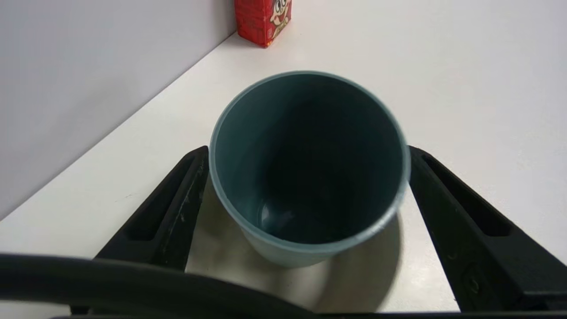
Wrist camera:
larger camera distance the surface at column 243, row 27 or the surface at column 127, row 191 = the surface at column 243, row 27
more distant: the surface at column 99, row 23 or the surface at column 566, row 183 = the surface at column 566, row 183
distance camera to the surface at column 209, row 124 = 24.5cm
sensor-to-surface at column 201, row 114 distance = 24.9cm
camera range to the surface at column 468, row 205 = 8.5cm
